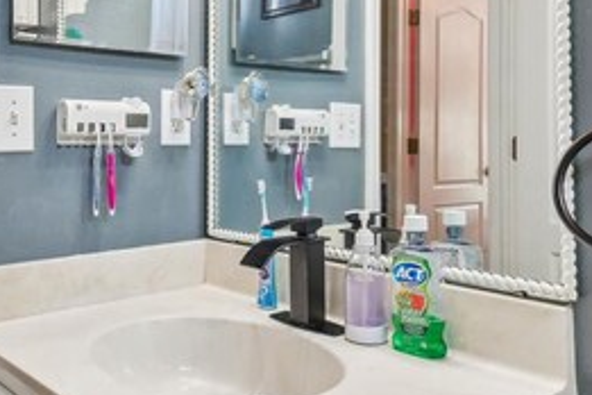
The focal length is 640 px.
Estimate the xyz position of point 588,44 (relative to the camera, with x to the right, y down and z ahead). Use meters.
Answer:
(0.39, -0.21, 0.91)

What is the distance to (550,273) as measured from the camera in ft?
3.17

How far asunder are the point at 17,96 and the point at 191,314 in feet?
1.73

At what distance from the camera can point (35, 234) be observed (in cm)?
118

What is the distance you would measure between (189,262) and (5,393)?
51 centimetres

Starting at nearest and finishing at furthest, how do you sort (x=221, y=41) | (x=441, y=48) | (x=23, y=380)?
(x=23, y=380), (x=441, y=48), (x=221, y=41)

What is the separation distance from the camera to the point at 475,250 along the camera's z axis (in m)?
1.05

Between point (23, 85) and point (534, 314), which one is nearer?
point (534, 314)

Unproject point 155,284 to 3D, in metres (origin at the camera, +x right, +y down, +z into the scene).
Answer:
(-0.31, 0.18, 1.36)

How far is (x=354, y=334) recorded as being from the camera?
107cm

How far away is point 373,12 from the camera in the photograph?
4.00 feet

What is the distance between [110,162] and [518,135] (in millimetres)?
751

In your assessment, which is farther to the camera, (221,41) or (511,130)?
(221,41)

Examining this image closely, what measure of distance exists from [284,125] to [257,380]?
1.76ft

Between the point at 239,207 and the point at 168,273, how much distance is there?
0.70 ft

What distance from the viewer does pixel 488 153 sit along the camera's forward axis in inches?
41.2

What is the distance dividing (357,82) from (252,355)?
55 centimetres

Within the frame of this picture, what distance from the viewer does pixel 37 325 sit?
3.65 ft

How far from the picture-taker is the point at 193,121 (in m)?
1.43

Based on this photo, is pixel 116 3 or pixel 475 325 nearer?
pixel 475 325

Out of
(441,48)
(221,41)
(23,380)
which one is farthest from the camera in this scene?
(221,41)

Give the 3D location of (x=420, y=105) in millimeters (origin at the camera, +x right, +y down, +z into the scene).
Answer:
(210, -166, 1148)

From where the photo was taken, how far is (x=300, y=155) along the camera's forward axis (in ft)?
4.56
